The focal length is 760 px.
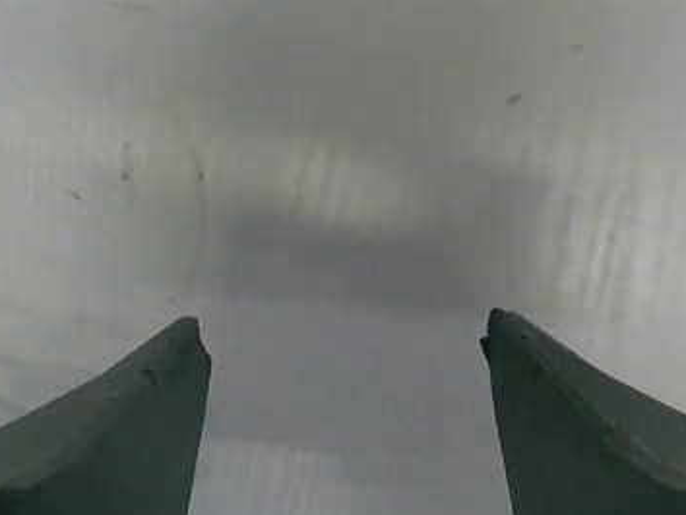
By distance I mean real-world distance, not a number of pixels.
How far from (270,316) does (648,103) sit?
3.67 inches

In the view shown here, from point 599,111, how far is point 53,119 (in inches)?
4.71

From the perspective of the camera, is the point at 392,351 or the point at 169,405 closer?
the point at 169,405

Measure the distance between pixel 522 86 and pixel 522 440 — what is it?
7.5cm

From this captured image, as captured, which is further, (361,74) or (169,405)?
(361,74)

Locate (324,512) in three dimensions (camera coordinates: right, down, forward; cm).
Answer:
(-0.4, 5.8, 17.3)

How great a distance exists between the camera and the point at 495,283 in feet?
0.538

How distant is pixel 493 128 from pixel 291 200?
46mm

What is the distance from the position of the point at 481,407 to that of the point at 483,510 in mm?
24

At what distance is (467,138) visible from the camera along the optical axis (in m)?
0.161

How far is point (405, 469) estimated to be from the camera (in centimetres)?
17.0

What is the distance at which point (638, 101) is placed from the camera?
0.516ft

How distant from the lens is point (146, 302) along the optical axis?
17.2cm

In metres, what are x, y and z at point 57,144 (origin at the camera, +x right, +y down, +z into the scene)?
(-0.064, -0.025, 0.170)

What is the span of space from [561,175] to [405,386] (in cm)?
5.7

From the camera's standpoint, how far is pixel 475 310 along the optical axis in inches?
6.50

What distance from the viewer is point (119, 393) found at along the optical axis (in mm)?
103

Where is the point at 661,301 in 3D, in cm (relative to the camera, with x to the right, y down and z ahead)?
(6.8, 0.9, 16.1)

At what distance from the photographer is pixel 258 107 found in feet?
0.541

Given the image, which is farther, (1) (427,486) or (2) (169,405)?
(1) (427,486)

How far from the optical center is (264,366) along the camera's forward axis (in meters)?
0.171
